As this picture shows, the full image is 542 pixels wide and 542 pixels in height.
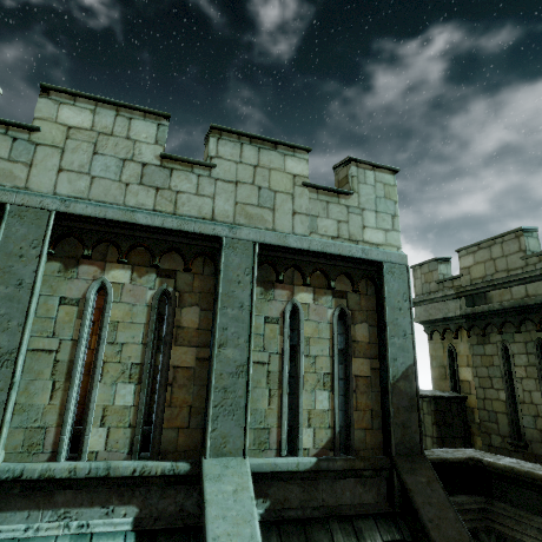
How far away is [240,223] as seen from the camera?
6.56 m

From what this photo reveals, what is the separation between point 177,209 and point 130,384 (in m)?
2.82

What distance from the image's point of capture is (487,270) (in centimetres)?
1110

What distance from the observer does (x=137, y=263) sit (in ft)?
19.6

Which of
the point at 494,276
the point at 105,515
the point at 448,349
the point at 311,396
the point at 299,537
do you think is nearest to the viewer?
the point at 105,515

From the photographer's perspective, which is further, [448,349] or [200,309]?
[448,349]

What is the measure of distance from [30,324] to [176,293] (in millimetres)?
2072

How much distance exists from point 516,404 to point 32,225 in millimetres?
11882

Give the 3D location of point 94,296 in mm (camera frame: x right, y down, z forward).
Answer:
(-2681, 374, 5648)

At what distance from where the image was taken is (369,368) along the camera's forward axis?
7.04 m

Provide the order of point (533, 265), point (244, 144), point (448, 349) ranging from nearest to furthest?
point (244, 144), point (533, 265), point (448, 349)

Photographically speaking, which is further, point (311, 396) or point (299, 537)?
point (311, 396)

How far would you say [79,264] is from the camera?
18.6 feet

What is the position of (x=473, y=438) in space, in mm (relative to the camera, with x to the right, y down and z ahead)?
(5769, 4779, 11294)

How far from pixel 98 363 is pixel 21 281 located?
157cm

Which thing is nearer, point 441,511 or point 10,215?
point 10,215

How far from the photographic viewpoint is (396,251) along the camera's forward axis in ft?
25.3

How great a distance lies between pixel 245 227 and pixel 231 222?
28 centimetres

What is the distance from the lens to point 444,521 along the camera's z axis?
5841 mm

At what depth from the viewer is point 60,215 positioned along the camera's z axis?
5.55 meters

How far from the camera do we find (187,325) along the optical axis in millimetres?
6045

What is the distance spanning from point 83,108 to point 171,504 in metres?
6.22

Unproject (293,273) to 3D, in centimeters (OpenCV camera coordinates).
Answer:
(41, 4, 693)
